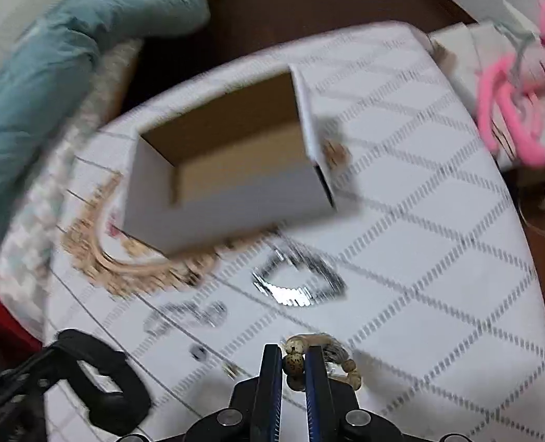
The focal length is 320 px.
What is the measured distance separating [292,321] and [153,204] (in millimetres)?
183

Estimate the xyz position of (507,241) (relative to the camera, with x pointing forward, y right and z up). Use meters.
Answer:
(0.198, 0.180, -0.009)

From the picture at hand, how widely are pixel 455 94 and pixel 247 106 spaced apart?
21.3 centimetres

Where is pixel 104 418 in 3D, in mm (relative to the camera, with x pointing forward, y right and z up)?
(149, -106, -115)

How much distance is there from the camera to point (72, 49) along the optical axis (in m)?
0.530

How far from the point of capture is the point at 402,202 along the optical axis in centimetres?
24.6

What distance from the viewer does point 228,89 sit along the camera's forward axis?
29.6cm

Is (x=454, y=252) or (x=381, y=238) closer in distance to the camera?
(x=454, y=252)

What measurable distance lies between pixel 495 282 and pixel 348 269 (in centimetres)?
11.5

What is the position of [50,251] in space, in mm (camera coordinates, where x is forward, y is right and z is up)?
(437, -367, -35)

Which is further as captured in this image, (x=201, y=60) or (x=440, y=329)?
(x=201, y=60)

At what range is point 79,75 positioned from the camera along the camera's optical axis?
1.822 ft

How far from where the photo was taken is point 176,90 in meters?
0.448

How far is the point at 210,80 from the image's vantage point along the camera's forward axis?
42.3cm

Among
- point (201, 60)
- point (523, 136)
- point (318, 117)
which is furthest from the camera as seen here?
point (201, 60)

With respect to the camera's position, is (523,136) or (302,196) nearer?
(302,196)

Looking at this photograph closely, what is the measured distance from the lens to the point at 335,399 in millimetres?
82

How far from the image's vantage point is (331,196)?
25.5cm

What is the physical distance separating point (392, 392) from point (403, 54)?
356 mm

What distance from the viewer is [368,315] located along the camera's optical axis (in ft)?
0.709

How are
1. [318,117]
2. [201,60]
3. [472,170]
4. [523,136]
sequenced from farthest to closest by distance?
[201,60], [523,136], [318,117], [472,170]

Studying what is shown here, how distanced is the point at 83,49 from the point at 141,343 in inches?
26.59

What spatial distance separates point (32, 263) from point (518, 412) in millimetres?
625
